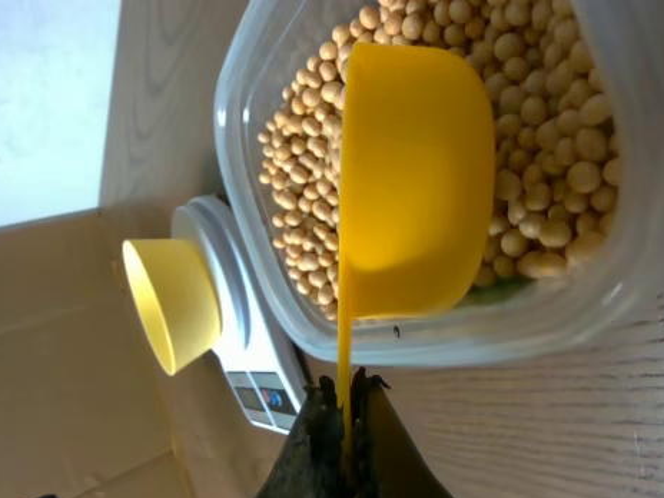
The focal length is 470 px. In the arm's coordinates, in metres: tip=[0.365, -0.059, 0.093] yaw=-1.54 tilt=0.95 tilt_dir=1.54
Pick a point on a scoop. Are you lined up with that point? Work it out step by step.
Scoop: at (417, 165)
Where the gripper would land if lowered vertically: (448, 366)
Error right in the image ≈ -0.002 m
Error up in the image ≈ 0.051 m
Image right, in the arm's axes = (cos(yaw), sin(yaw)) = (cos(-1.54), sin(-1.54)) = (0.031, -1.000)
Image up, in the arm's axes = (-sin(yaw), cos(yaw)) = (1.000, 0.031)
Move = error right × image right + error up × image up = -0.002 × (0.031, -1.000) + 0.051 × (1.000, 0.031) = (0.051, 0.004) m
New position = tip + move = (0.365, -0.059) + (0.051, 0.004) = (0.416, -0.055) m
Distance to move = √(0.051² + 0.004²) = 0.051 m
Lined up (within 0.02 m)? 0.051 ≥ 0.02, so no
